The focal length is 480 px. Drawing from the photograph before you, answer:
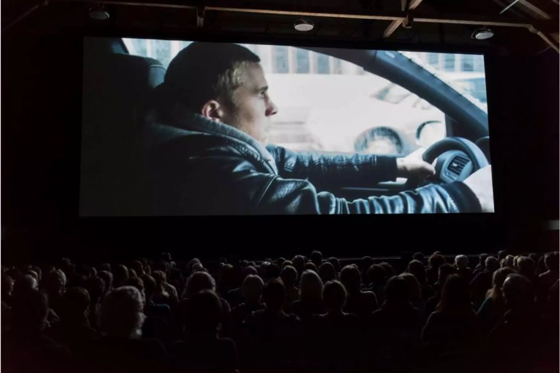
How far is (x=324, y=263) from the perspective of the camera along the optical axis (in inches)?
144

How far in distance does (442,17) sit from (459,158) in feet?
6.55

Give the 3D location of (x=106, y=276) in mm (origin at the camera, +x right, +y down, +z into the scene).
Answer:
(-1230, 634, 3422)

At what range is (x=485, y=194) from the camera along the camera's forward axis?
7078 millimetres

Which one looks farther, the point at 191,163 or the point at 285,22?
the point at 285,22

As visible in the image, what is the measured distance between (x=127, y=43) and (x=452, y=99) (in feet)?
15.6

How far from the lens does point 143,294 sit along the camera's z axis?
285 cm

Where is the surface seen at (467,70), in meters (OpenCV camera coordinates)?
(2.82, -1.74, 7.28)

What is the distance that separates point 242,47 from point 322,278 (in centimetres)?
425

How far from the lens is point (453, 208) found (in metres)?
6.94

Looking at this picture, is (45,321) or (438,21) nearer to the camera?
(45,321)

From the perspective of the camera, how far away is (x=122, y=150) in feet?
21.5

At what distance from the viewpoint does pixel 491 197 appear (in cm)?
710

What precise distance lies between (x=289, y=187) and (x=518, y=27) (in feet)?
17.4

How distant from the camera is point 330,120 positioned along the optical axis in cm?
686

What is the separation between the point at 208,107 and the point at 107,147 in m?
1.45

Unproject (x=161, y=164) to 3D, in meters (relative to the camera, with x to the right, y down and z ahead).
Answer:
(-1.60, -0.30, 6.54)

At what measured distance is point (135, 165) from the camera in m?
6.53

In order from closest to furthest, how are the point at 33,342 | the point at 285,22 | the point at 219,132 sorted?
1. the point at 33,342
2. the point at 219,132
3. the point at 285,22

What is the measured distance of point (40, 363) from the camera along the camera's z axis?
2123mm

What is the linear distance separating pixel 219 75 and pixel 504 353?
5487mm

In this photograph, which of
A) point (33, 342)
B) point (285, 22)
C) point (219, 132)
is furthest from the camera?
point (285, 22)

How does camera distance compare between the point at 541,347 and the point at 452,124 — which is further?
the point at 452,124
